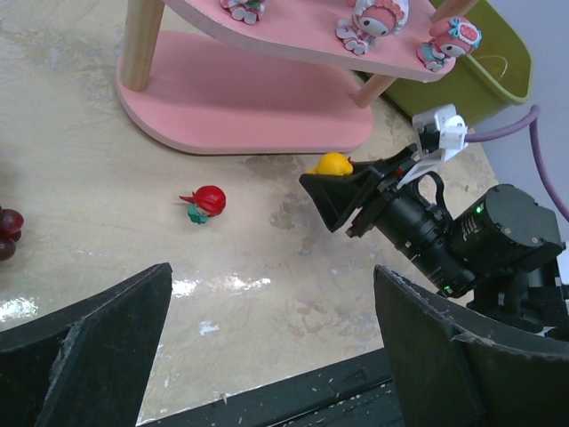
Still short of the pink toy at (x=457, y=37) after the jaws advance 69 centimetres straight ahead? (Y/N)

N.

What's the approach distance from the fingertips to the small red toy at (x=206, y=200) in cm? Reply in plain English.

Close to 17.4 centimetres.

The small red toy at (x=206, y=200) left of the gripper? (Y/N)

Y.

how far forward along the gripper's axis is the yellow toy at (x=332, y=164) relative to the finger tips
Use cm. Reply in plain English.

22.8 centimetres from the fingertips.

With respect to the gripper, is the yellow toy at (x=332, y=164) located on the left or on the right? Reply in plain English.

Right for the yellow toy at (x=332, y=164).

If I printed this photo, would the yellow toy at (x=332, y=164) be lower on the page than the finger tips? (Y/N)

N.

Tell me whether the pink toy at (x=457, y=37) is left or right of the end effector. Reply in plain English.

Confirmed: right.

